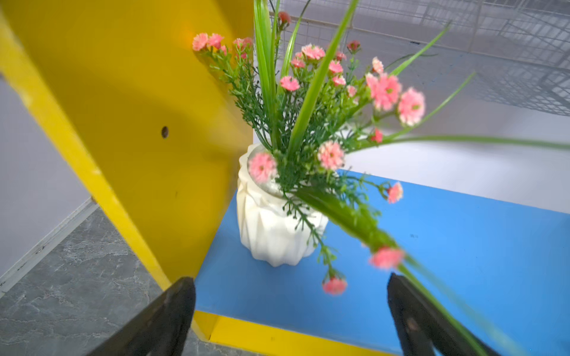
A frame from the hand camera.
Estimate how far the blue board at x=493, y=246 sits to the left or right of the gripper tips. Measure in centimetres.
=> Taken left-right from the claw, the blue board is located 24.4 centimetres right.
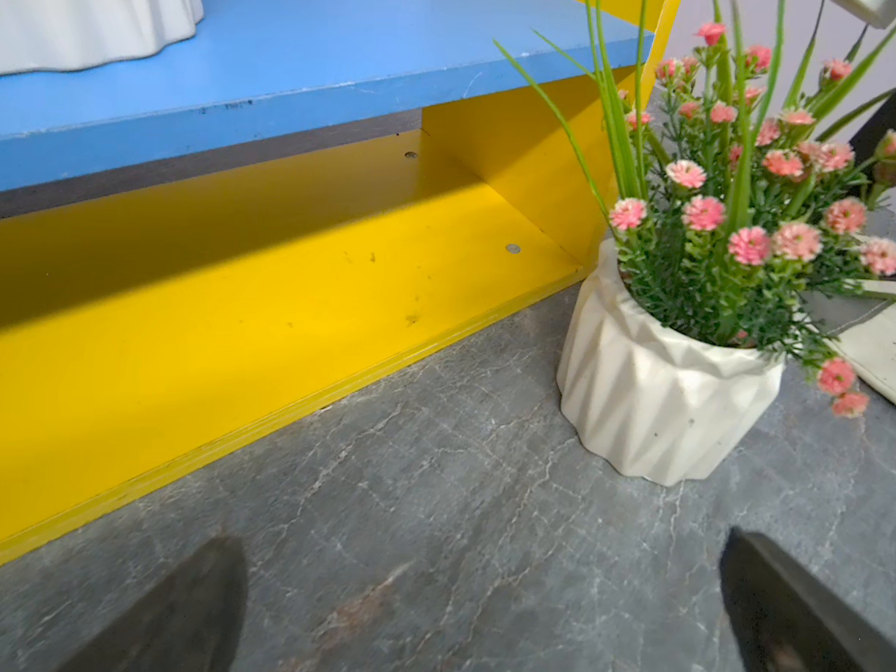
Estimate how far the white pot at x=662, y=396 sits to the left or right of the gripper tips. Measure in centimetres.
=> Taken left-right from the claw, the white pot at x=662, y=396 is located 7.3 centimetres right.
